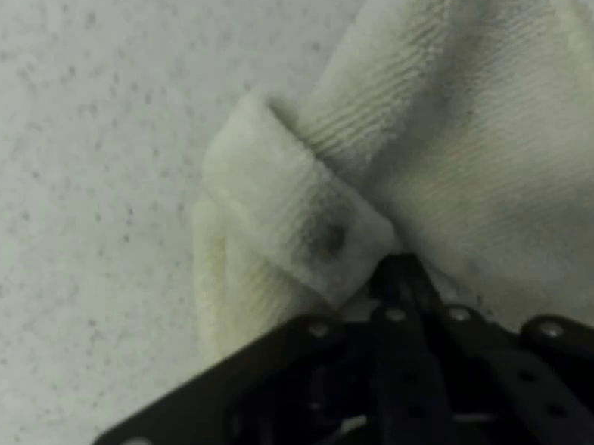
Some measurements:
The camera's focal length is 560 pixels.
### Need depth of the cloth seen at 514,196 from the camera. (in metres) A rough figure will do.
Approx. 0.16 metres

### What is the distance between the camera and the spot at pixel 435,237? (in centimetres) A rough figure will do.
Approx. 17 centimetres

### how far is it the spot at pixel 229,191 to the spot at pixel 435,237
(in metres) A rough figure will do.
Approx. 0.06 metres

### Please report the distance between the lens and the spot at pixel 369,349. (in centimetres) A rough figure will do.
Approx. 12 centimetres

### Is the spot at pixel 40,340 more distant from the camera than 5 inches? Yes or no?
Yes

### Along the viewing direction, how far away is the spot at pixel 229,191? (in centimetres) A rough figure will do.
Approx. 15 centimetres

